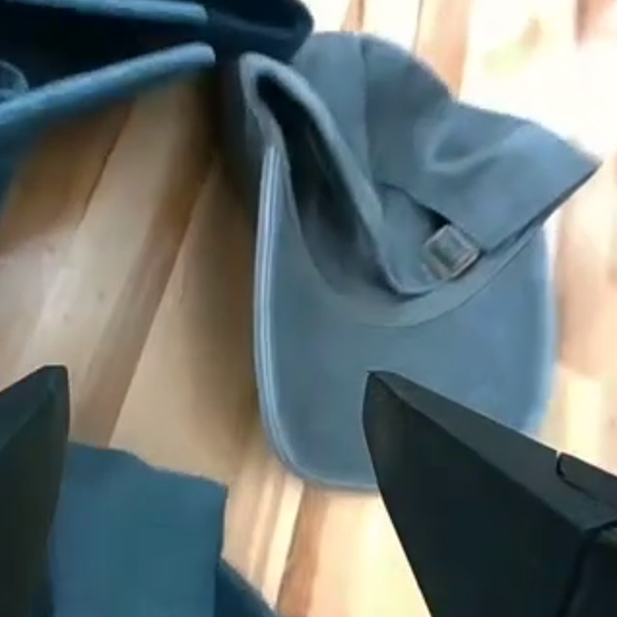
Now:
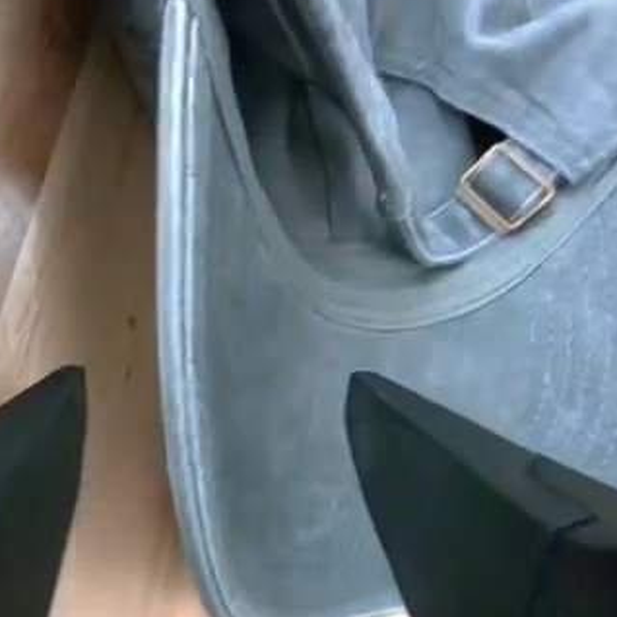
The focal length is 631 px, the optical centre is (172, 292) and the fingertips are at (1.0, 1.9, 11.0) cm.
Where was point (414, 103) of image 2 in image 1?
[398, 200]
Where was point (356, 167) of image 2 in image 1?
[358, 238]
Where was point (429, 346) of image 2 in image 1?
[407, 345]
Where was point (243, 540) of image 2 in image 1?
[298, 432]
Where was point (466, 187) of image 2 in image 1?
[426, 251]
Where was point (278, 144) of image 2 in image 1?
[314, 222]
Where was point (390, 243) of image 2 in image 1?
[380, 280]
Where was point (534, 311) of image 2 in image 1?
[466, 323]
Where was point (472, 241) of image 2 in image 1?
[429, 282]
